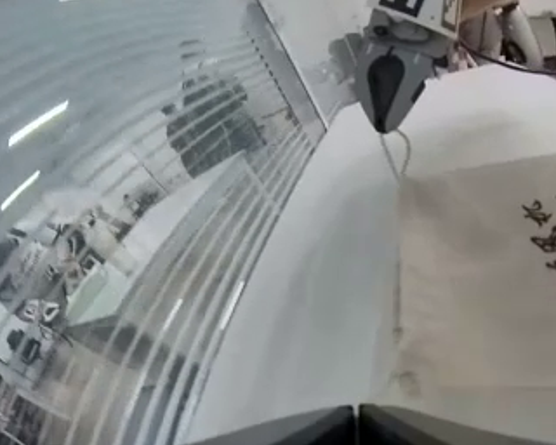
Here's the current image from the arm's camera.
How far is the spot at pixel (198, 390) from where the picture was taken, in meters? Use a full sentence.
The estimated depth of the spot at pixel (198, 390) from the camera is 0.251 m.
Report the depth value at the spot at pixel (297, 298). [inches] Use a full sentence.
The estimated depth of the spot at pixel (297, 298) from the camera is 10.9 in.
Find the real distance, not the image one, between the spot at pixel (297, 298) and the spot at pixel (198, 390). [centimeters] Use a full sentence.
A string stretched from the spot at pixel (297, 298) to the spot at pixel (198, 390) would measure 15.0 cm.
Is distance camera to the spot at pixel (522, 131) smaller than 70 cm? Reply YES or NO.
YES
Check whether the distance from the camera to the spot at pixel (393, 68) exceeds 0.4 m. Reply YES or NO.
NO
